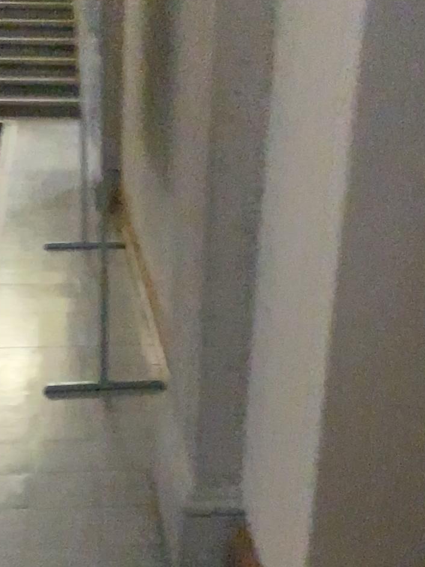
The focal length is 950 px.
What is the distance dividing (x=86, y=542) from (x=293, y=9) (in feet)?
4.74

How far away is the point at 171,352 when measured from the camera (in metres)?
2.22

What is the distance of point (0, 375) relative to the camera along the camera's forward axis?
11.3ft

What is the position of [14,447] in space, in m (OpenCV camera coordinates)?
(-0.62, 0.51, 2.93)

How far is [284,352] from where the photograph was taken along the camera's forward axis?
73.0 inches

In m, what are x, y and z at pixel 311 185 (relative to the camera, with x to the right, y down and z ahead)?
(0.17, -0.17, 1.67)

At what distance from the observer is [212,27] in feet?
6.28

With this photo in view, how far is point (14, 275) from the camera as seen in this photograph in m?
4.51

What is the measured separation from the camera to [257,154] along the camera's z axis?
198 cm

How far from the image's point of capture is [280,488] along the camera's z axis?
1.88m

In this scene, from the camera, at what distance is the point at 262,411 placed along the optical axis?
2047 mm

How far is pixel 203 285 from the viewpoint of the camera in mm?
2080

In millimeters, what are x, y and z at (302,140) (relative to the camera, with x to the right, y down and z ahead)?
(159, -253, 1731)
